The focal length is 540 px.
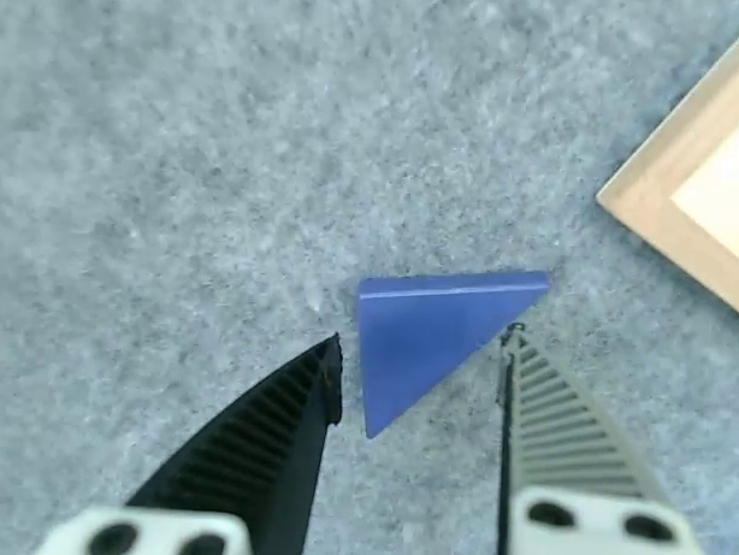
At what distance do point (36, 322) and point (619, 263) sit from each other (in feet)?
0.482

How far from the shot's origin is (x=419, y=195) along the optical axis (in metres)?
0.127

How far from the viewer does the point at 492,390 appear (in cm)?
15.7

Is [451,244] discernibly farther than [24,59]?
Yes

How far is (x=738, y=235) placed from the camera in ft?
0.441

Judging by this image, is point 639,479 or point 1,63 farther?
point 1,63

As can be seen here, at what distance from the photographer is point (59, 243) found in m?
0.125

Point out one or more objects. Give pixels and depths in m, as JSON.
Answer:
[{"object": "dark blue triangle", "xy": [437, 334], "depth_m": 0.132}, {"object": "tray", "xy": [679, 219], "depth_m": 0.124}]

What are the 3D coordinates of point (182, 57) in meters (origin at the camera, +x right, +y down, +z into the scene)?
(-0.037, -0.044, 0.108)

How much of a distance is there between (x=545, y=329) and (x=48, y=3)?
134 millimetres

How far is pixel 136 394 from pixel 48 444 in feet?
0.105

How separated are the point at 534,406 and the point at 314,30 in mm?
84

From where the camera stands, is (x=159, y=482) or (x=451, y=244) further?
(x=451, y=244)

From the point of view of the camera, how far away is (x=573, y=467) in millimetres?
83

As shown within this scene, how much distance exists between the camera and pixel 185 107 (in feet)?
0.370

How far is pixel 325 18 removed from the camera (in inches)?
4.22

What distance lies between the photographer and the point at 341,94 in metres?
0.114

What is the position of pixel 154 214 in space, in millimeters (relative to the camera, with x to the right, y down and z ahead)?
(-49, -14, 124)
